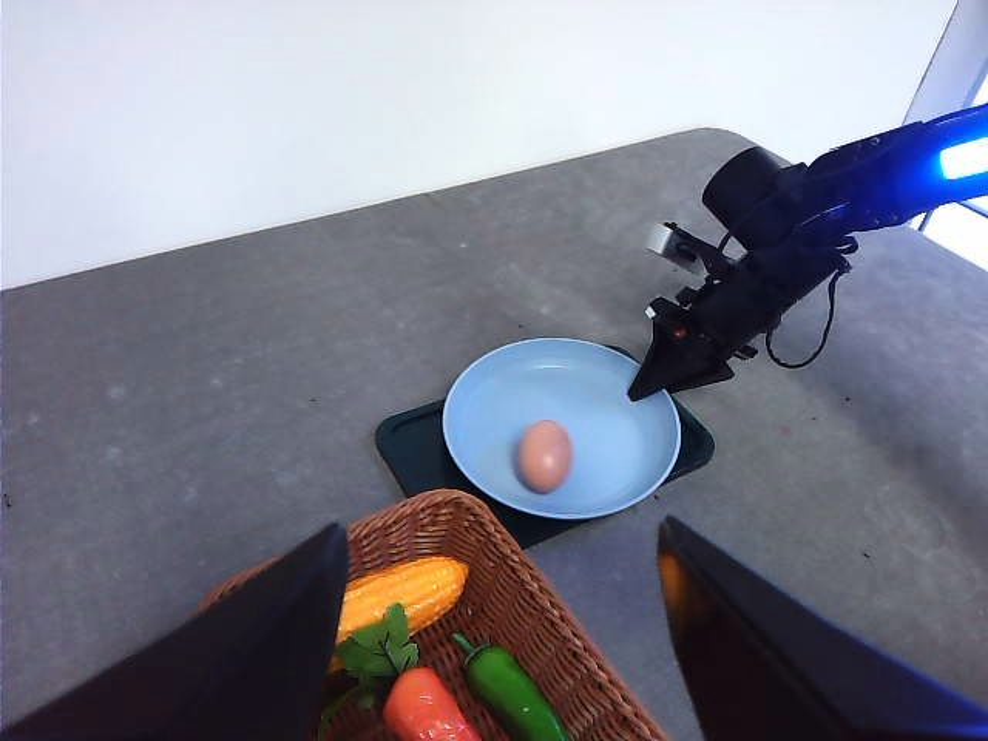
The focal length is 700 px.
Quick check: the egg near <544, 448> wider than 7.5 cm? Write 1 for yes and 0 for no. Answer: 0
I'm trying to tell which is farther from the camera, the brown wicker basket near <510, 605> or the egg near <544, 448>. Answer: The egg lies farther out.
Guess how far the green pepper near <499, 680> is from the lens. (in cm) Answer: About 41.6 cm from the camera.
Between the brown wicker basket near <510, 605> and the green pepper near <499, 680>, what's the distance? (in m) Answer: It comes to 0.051 m.
